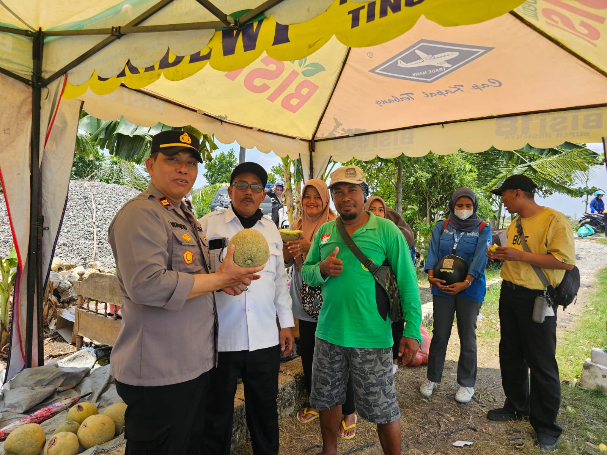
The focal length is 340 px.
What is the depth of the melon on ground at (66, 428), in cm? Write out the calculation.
Edge pixels: (53, 434), (79, 424)
Real size: about 19.2 cm
Size in pixels = sqrt((79 - 53)^2 + (434 - 424)^2) = 28 px
Distance from the camera = focal length * real size / size in pixels = 340 * 19.2 / 28 = 233.1 cm
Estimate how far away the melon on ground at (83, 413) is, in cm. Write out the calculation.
Edge pixels: (66, 420), (94, 404)
Real size: about 24.1 cm
Size in pixels = sqrt((94 - 66)^2 + (420 - 404)^2) = 32 px
Distance from the camera = focal length * real size / size in pixels = 340 * 24.1 / 32 = 256.1 cm
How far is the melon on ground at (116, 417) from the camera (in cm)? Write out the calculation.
Edge pixels: (116, 402), (117, 435)
Real size: about 23.7 cm
Size in pixels = sqrt((117 - 116)^2 + (435 - 402)^2) = 33 px
Distance from the camera = focal length * real size / size in pixels = 340 * 23.7 / 33 = 244.2 cm
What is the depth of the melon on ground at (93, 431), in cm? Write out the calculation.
Edge pixels: (77, 436), (114, 422)
Real size: about 26.3 cm
Size in pixels = sqrt((114 - 77)^2 + (436 - 422)^2) = 40 px
Distance from the camera = focal length * real size / size in pixels = 340 * 26.3 / 40 = 223.6 cm
